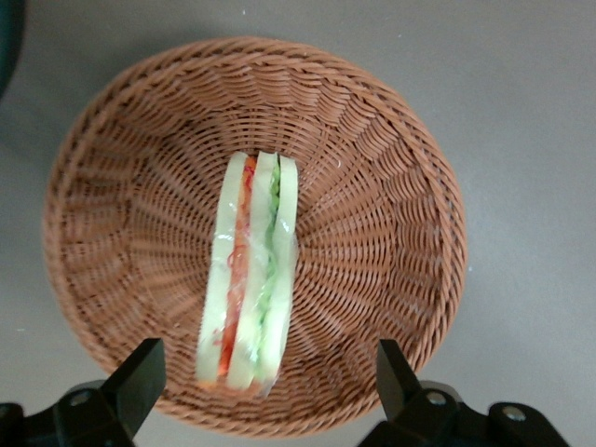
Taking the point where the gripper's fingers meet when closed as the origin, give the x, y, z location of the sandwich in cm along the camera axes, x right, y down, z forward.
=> -2.1, -1.8, 7.6
